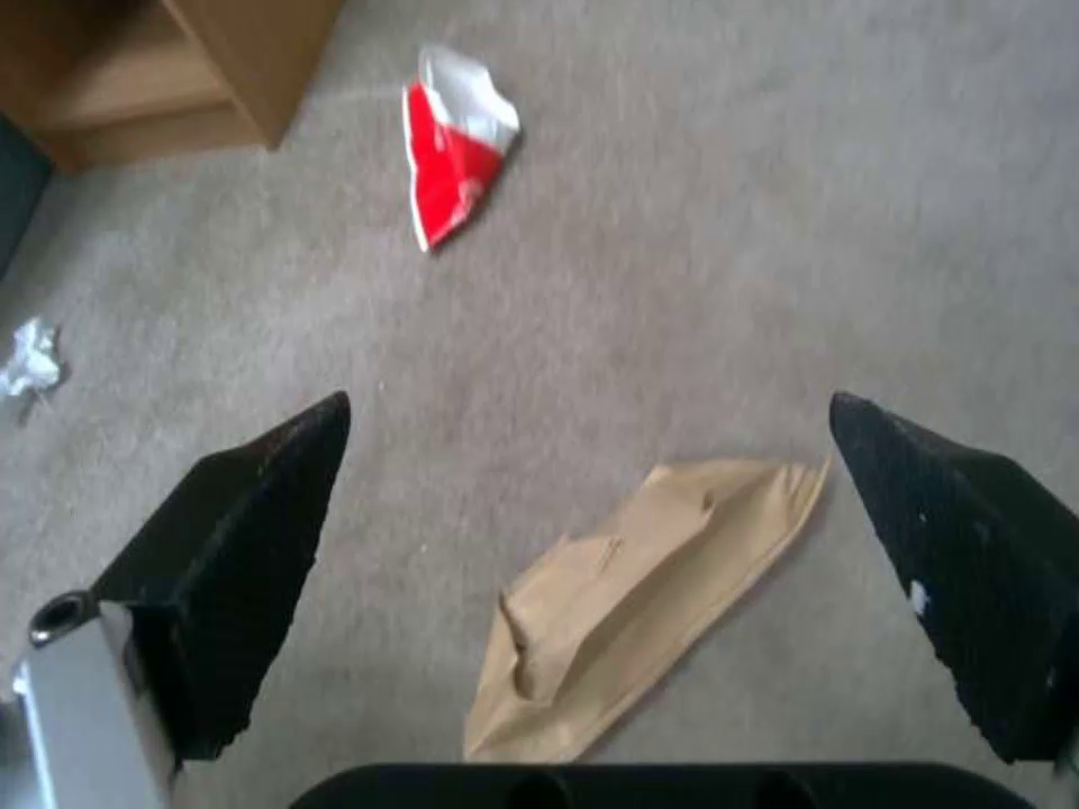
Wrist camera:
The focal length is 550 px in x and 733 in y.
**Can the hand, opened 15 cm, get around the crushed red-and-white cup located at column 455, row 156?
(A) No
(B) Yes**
B

